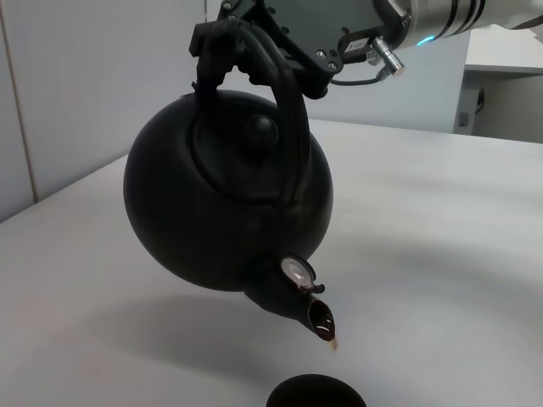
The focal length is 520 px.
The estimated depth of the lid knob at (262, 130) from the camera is 280mm.
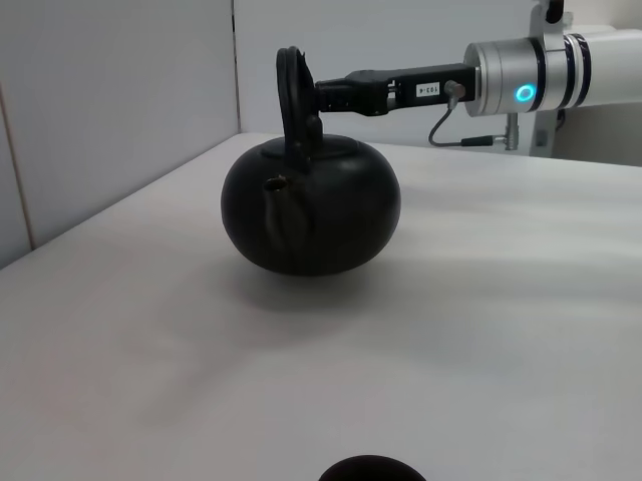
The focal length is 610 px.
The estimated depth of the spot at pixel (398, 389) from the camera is 364mm.
